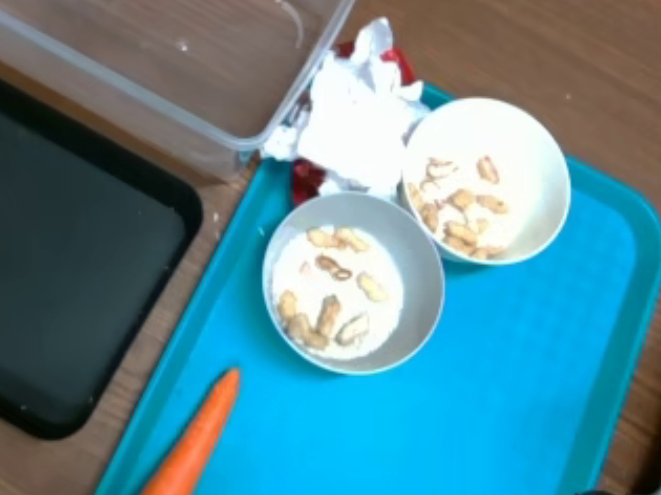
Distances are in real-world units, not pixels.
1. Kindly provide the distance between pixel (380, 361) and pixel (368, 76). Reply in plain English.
The distance is about 188 millimeters.
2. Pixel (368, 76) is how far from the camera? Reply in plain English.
That's 458 millimeters.
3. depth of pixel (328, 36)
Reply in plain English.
428 millimeters from the camera.
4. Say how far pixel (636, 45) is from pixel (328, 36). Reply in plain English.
Close to 313 millimeters.
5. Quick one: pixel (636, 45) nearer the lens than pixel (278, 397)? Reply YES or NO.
NO.
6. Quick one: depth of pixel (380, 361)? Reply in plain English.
The camera is 460 millimeters from pixel (380, 361).
